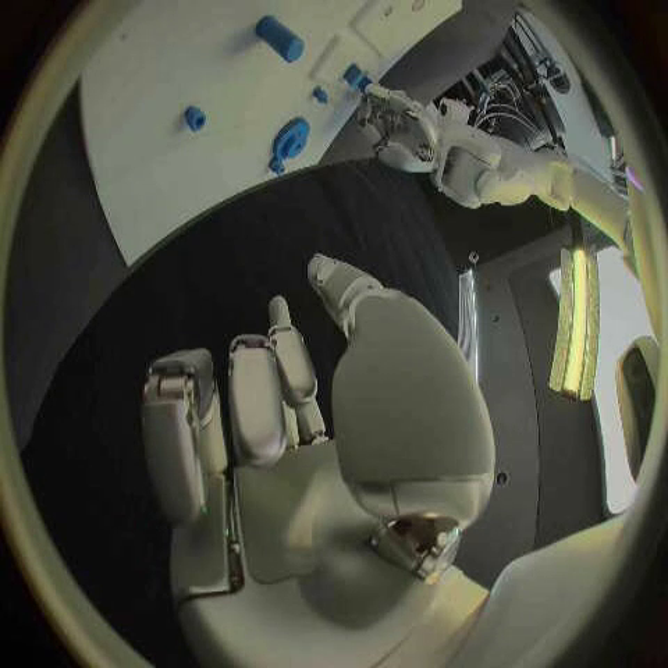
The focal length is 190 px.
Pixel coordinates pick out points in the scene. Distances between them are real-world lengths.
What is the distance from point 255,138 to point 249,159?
0.031 m

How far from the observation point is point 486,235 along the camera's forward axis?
1858 mm

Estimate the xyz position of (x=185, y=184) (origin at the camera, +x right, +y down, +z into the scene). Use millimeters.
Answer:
(-152, -127, 140)

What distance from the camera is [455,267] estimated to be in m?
2.158

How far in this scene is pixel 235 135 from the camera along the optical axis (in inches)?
5.64

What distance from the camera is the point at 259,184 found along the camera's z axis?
0.874 ft

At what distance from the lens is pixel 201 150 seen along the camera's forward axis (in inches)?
4.83

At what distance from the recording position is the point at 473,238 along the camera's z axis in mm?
1950

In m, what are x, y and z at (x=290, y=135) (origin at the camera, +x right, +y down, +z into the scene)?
(-0.053, -0.216, 0.198)

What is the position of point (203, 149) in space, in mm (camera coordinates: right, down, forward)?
(-122, -144, 125)

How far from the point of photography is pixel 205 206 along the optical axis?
200 millimetres

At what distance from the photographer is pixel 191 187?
0.151 m

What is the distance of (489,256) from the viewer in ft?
6.287
